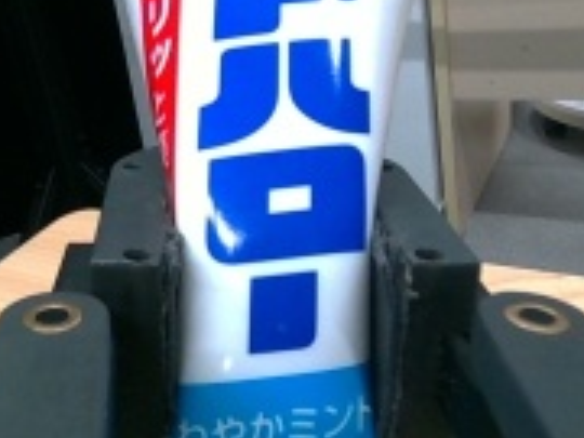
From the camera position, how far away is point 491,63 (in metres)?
1.35

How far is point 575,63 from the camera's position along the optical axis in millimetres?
1303

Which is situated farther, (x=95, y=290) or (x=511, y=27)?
(x=511, y=27)

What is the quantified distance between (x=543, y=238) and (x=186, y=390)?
1557 millimetres

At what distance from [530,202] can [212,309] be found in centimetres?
169.0

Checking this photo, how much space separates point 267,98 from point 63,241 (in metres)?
0.48

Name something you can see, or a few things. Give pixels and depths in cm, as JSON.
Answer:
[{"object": "toothpaste tube", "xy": [283, 98], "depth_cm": 8.5}]

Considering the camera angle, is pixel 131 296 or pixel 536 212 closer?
pixel 131 296

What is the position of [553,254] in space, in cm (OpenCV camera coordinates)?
(51.0, 6.6, 150.0)

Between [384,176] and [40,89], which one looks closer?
[384,176]

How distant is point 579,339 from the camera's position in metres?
0.07

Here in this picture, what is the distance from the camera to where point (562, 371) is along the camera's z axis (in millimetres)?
69

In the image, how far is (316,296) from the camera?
85 millimetres

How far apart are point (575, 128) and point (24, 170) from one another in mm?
1430

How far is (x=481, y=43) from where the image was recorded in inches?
52.87

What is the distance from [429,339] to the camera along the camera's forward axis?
8.1cm

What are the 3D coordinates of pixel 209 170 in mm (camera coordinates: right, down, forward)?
(-10, -6, 85)

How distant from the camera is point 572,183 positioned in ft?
5.71
